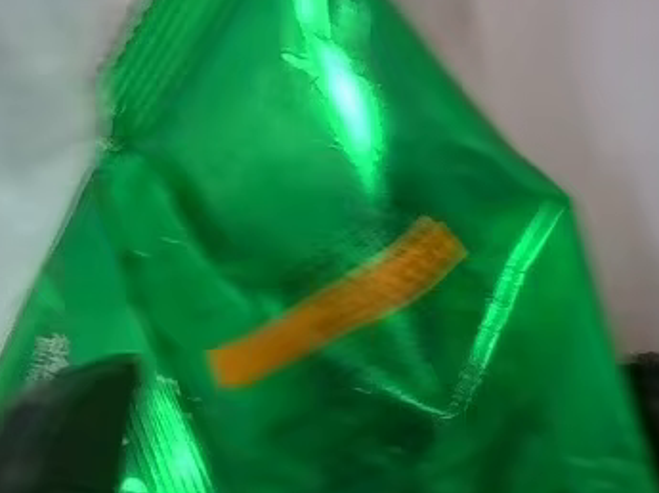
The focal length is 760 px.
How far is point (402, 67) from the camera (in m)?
0.104
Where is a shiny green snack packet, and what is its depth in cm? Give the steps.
Location: (358, 283)
Edge pixels: (186, 423), (590, 279)
Size in the image = √((590 − 186)² + (423 − 279)²) = 429 px
Actual size ≈ 5.8 cm
Distance = focal length × actual size ÷ size in the image = 760 × 5.8 ÷ 429 = 10.3 cm
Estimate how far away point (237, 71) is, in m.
0.112
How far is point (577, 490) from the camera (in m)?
0.085
